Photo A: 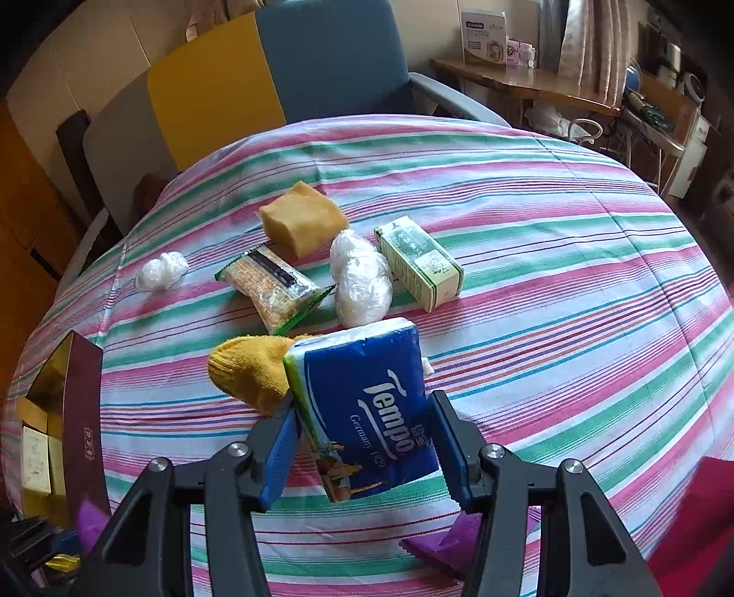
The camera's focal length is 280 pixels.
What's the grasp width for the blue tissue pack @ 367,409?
4.8 centimeters, roughly.
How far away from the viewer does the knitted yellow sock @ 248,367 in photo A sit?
Maybe 14.0 centimeters.
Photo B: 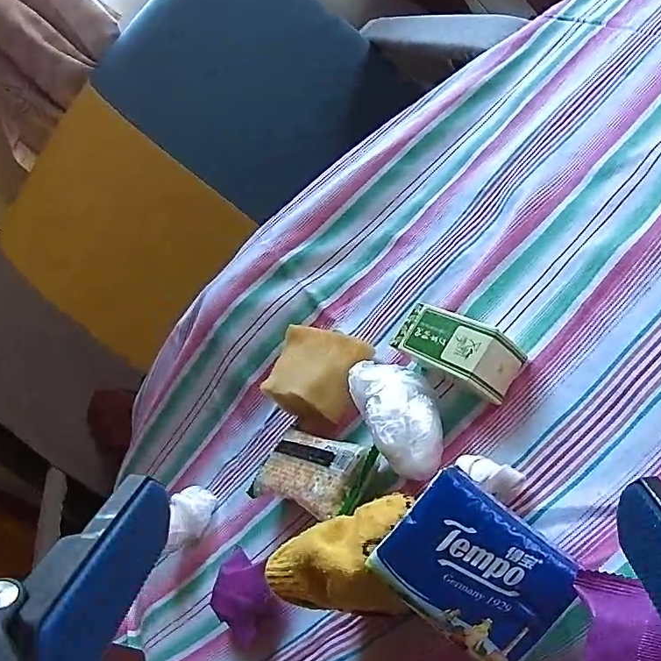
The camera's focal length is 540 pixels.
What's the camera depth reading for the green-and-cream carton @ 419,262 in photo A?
The depth is 19.1 centimeters.
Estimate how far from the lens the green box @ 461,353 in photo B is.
27.0 centimeters from the camera.
